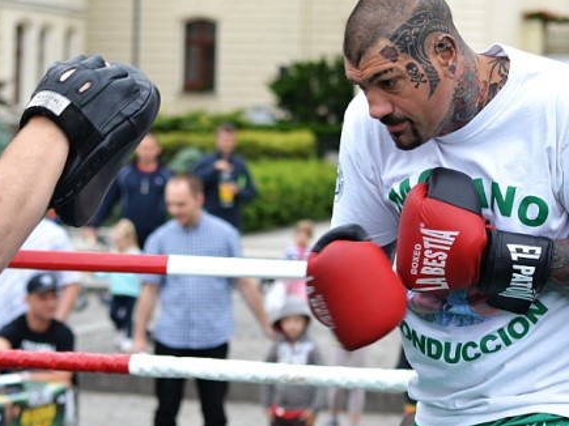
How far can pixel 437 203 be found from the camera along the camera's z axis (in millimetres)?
3238

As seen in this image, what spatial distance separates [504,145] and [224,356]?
16.2 feet

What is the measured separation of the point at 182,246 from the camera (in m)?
8.12

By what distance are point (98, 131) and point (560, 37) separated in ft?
114

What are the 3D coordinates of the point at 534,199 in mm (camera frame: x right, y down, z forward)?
(527, -29, 3302)

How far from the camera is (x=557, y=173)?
3.27m

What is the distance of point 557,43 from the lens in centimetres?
3654

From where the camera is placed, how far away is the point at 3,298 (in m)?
7.89

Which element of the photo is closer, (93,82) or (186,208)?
(93,82)

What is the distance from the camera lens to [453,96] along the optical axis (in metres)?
3.29

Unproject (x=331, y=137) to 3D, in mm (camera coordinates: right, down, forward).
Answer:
(1031, -1647, 34103)

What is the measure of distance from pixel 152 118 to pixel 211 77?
43869mm

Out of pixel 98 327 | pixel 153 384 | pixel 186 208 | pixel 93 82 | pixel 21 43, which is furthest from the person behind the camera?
pixel 21 43

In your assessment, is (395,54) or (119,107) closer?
(119,107)

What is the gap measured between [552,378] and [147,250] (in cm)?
539

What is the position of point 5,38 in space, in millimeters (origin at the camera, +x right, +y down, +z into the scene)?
(-7425, -4655, 41218)

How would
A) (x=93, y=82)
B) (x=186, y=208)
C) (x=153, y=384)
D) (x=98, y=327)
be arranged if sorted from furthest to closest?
(x=98, y=327) > (x=153, y=384) > (x=186, y=208) > (x=93, y=82)

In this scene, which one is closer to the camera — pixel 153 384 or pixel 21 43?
pixel 153 384

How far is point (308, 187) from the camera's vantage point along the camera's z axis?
77.4 feet

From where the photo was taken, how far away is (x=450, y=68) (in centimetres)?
330

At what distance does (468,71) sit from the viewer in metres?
3.33

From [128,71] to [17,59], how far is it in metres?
41.2

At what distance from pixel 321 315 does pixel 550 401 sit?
1.73 feet
